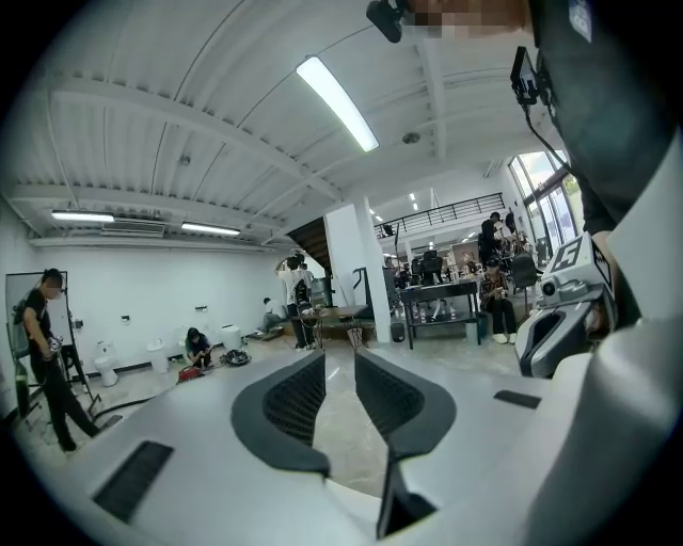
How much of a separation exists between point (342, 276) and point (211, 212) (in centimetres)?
297.7

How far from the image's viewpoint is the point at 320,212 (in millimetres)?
3358

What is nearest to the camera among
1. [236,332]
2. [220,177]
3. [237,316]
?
[220,177]

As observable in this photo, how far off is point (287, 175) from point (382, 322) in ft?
9.81

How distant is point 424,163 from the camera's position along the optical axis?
2271mm

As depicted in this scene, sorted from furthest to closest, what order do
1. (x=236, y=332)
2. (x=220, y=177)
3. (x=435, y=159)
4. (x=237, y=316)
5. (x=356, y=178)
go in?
(x=237, y=316)
(x=236, y=332)
(x=356, y=178)
(x=435, y=159)
(x=220, y=177)

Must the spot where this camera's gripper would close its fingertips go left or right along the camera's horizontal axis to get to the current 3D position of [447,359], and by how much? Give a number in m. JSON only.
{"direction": "right", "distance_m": 1.274}

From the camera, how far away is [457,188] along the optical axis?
5.65 meters

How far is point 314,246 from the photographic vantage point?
486.2cm

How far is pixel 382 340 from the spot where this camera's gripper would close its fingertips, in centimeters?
296.9

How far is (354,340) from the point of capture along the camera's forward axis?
8.792 feet

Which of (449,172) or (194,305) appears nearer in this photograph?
(449,172)

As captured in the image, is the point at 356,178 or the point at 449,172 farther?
the point at 356,178

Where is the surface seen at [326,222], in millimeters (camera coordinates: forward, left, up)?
(3579, 361, 1136)

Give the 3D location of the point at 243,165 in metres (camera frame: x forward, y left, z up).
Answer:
(1.864, 1.409, 1.532)

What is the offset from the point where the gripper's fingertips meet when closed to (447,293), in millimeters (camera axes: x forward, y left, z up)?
(1784, -1385, -235)

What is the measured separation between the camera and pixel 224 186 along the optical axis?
2139mm

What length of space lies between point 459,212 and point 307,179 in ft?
23.92

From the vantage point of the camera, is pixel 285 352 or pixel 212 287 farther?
pixel 212 287

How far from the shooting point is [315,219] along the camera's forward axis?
3.90 m

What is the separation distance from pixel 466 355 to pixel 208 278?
5.42 meters

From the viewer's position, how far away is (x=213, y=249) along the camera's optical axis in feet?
11.99

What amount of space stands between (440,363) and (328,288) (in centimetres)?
348.0

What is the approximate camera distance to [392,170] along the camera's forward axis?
2.56 metres

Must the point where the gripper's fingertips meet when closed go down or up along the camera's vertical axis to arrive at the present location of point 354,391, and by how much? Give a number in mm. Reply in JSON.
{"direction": "down", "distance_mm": 1214}

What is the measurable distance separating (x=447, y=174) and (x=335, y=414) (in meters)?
3.72

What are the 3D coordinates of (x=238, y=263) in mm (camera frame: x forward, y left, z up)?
(4293, 3051, 238)
